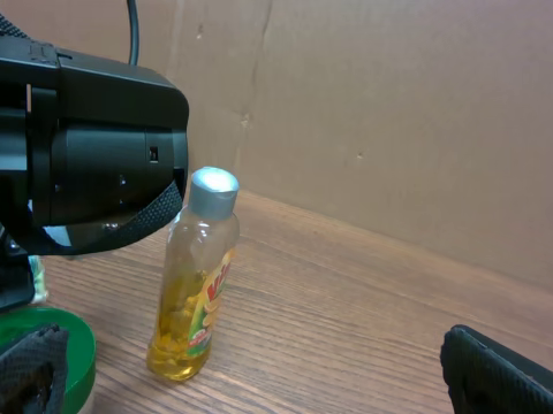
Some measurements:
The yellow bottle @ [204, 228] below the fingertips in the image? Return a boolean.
False.

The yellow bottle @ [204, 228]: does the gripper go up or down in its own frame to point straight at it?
It's down in the gripper's frame.

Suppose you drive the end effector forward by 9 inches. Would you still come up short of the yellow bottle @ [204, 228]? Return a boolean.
false

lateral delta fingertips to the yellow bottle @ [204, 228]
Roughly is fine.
4 centimetres left, more or less.

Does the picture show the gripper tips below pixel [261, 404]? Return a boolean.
False.

